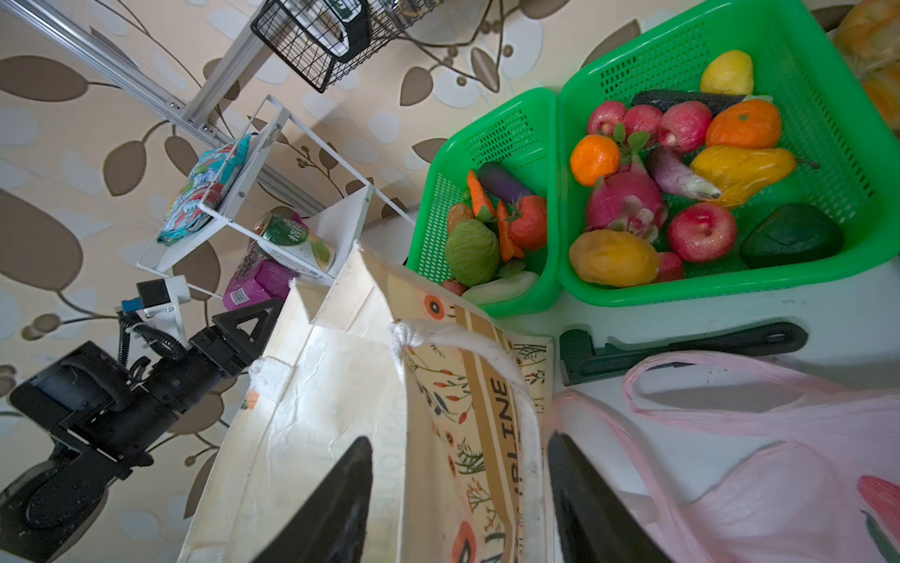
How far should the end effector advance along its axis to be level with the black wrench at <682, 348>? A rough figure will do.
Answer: Close to 0.20 metres.
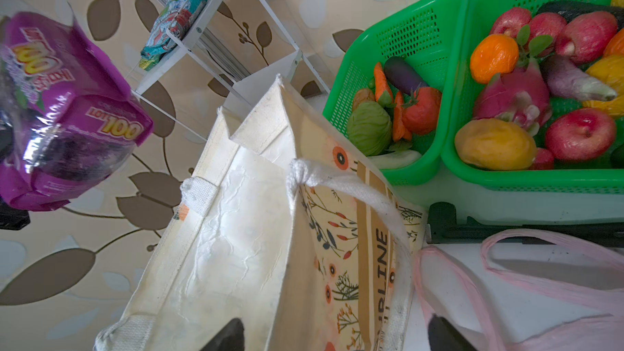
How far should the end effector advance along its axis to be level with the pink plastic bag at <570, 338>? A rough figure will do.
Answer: Close to 0.09 metres.
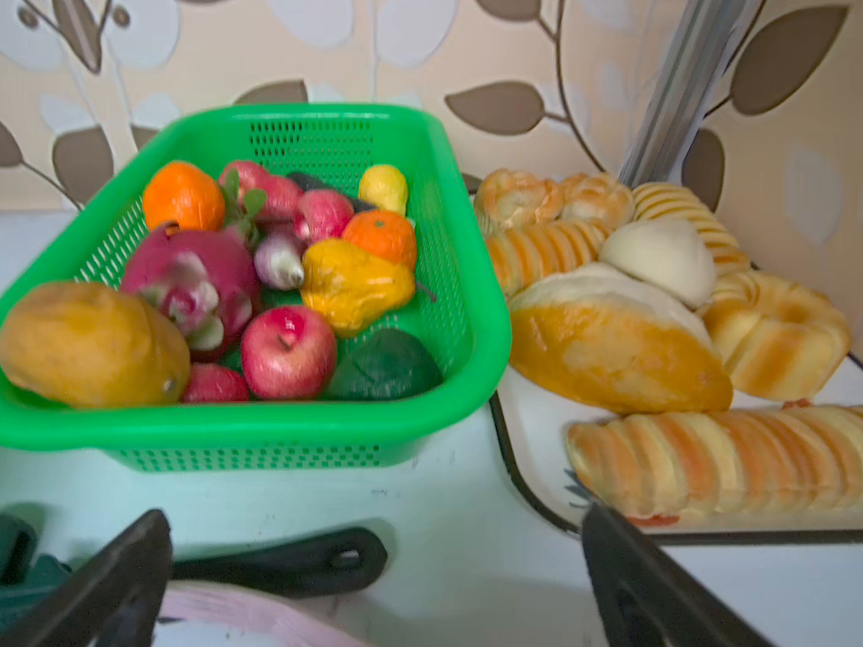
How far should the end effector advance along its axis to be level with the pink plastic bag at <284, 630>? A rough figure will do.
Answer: Close to 0.04 metres.
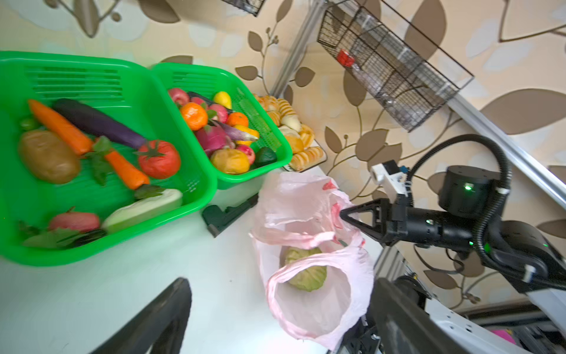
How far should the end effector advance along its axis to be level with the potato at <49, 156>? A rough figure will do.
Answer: Close to 0.24 metres.
